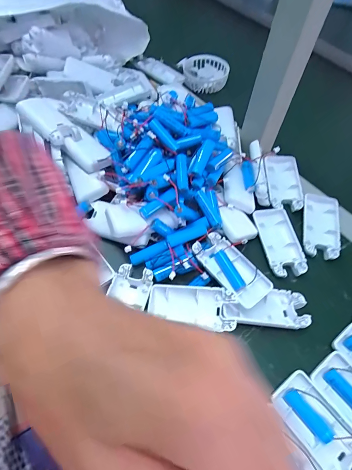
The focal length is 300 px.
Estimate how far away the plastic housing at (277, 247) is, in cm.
38.4
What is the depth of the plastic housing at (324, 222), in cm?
39.8
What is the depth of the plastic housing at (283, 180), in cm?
43.0
